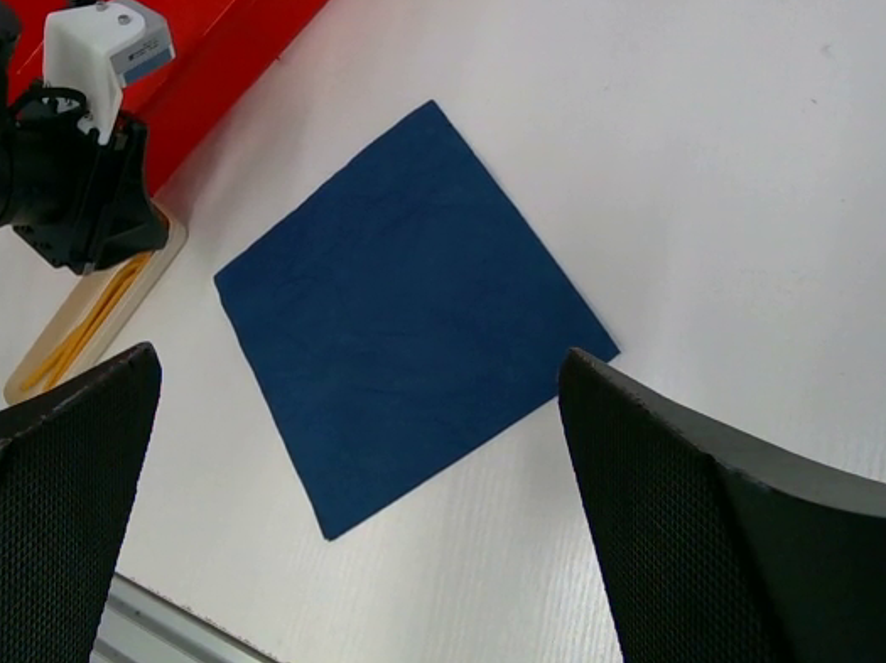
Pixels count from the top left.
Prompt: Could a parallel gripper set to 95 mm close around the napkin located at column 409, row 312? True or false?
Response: False

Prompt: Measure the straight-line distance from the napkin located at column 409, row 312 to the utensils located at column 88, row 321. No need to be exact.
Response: Just about 267 mm.

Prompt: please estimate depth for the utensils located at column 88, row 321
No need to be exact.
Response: The utensils located at column 88, row 321 sits about 510 mm away.

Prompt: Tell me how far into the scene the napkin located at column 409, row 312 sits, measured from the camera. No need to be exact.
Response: The camera is 394 mm from the napkin located at column 409, row 312.

